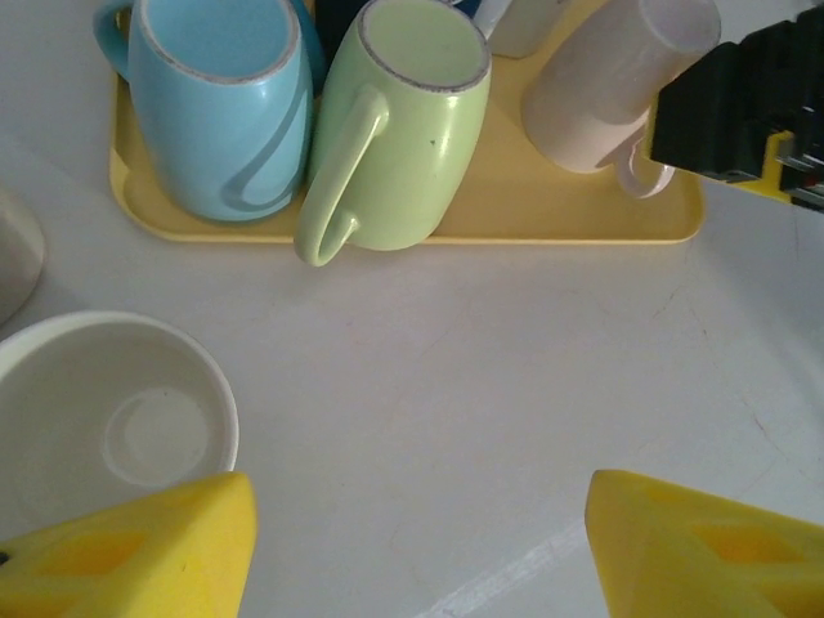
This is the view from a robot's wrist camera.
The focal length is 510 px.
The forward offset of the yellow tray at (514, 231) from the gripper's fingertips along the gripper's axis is 24.6 centimetres.
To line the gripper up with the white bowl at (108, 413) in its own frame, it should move 14.8 centimetres left and 7.8 centimetres down.
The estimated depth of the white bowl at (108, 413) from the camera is 24.0 centimetres.
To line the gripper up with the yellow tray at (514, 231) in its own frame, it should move 6.2 centimetres right and 2.4 centimetres down.
